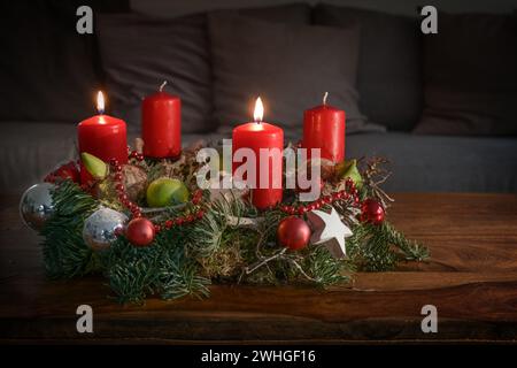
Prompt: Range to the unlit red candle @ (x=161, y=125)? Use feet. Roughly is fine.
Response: 5 ft

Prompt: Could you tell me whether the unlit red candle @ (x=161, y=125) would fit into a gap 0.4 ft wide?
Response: yes

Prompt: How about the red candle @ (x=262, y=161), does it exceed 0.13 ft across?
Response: yes

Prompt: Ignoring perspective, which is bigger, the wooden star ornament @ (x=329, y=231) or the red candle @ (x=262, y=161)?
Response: the red candle

